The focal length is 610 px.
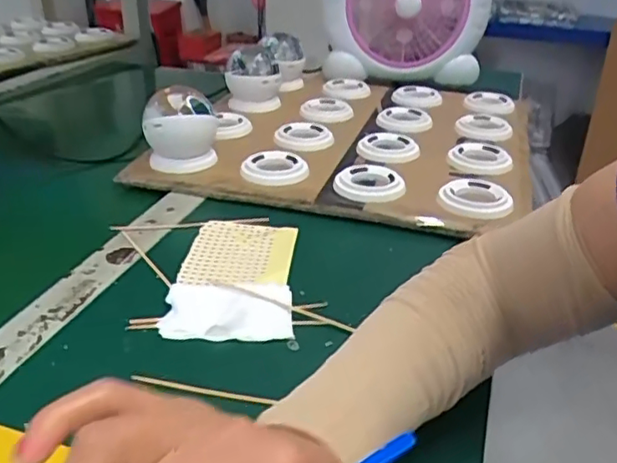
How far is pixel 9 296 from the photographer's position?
1167 mm

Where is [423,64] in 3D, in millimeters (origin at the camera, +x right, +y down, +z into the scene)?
(201, -291, 1068)

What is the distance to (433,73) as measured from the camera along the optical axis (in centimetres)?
104.2

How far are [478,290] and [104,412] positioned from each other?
8.76 inches

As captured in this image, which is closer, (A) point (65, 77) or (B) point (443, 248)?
(B) point (443, 248)

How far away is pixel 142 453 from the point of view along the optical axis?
189mm

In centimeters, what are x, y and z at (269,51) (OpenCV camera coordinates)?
(-5.9, -27.3, 92.8)

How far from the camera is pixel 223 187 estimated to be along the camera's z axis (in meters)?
0.634

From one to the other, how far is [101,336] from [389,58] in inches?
30.66

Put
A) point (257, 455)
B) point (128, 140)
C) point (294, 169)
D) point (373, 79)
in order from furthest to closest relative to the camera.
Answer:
1. point (128, 140)
2. point (373, 79)
3. point (294, 169)
4. point (257, 455)

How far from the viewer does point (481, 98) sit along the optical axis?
0.936 meters

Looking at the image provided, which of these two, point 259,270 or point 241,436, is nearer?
point 241,436

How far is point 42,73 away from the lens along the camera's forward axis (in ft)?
4.160

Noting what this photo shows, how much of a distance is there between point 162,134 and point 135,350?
307mm

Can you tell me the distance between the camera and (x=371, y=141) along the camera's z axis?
2.440 feet

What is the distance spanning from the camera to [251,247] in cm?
55.2

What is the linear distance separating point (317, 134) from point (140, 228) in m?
0.280

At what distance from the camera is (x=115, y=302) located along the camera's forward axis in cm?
47.0

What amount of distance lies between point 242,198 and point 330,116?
0.289 m

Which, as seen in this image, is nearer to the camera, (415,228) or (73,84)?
(415,228)

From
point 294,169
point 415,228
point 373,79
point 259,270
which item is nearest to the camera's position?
point 259,270

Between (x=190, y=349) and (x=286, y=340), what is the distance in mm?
68

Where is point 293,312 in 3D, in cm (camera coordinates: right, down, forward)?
(-1.2, 6.1, 45.6)
